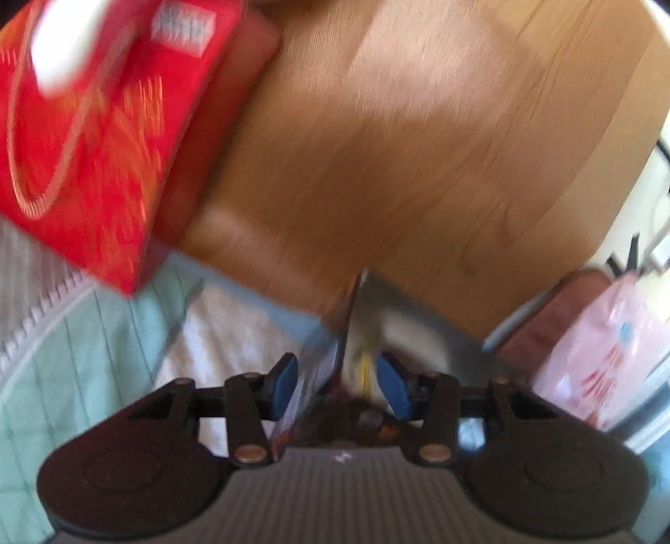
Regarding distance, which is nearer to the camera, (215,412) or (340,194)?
(215,412)

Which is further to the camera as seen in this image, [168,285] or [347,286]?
[347,286]

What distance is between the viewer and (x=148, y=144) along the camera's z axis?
0.401ft

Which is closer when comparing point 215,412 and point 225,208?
point 215,412

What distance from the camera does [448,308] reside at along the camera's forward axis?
0.326 meters

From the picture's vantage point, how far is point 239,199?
0.824 ft

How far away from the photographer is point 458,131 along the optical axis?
20.7 centimetres

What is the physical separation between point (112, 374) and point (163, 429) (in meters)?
0.108

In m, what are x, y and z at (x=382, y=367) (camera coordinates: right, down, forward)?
(0.016, 0.033, 0.124)

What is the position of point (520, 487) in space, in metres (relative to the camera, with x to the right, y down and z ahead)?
(0.035, 0.039, 0.044)

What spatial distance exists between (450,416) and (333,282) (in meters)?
0.229

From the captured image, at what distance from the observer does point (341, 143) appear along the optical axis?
22.2 centimetres

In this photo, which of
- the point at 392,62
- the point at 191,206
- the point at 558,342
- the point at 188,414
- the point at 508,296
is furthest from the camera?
the point at 508,296

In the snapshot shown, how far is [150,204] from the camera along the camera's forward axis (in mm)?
142

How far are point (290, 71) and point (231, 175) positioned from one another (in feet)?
0.328

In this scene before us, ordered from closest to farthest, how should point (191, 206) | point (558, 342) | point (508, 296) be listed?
point (191, 206) < point (558, 342) < point (508, 296)

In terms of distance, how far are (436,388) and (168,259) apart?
0.225 metres

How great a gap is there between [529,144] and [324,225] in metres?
0.192

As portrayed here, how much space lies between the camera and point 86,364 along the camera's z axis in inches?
4.81

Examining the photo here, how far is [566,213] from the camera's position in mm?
232

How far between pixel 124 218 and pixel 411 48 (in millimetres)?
223

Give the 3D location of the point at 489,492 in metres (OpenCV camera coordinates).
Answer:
(0.028, 0.039, 0.045)

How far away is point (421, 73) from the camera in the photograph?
184 mm
